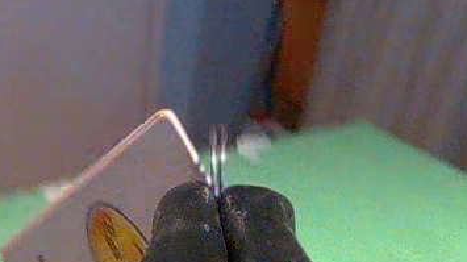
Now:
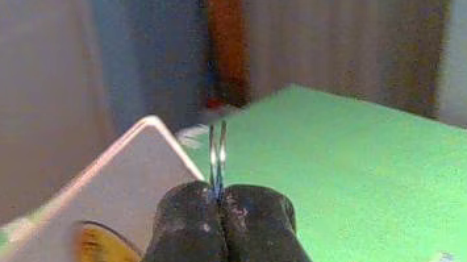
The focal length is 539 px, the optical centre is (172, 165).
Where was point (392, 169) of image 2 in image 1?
[459, 238]
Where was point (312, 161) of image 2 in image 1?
[374, 207]
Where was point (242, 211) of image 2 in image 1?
on the gripper
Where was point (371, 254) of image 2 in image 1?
out of view
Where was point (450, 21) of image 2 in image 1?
out of view
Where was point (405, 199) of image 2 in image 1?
out of view
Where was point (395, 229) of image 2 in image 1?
out of view
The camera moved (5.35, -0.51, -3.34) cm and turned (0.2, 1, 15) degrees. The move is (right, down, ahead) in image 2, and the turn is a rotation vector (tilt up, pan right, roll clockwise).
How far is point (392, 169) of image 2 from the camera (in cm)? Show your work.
Same point in image 1: (459, 238)
Lens distortion: small
With the camera's turn undone = (459, 238) rotated by (-0.2, -1, -15) degrees = (456, 164)
Disparity in x = 456 − 392 = 64 px
Pixels from centre = 456 − 172 = 284 px
Depth = (focal length × move right − pixels from centre × move ahead) / disparity = (539 × 5.35 − 284 × (-3.34)) / 64 = (2883.65 − (-948.56)) / 64 = 3832.21 / 64 = 59.9 cm
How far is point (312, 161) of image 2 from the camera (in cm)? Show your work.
Same point in image 1: (374, 207)
Lens distortion: small
With the camera's turn undone = (374, 207) rotated by (-0.2, -1, -15) degrees = (368, 156)
Disparity in x = 368 − 312 = 56 px
Pixels from centre = 368 − 172 = 196 px
Depth = (focal length × move right − pixels from centre × move ahead) / disparity = (539 × 5.35 − 196 × (-3.34)) / 56 = (2883.65 − (-654.64)) / 56 = 3538.29 / 56 = 63.2 cm
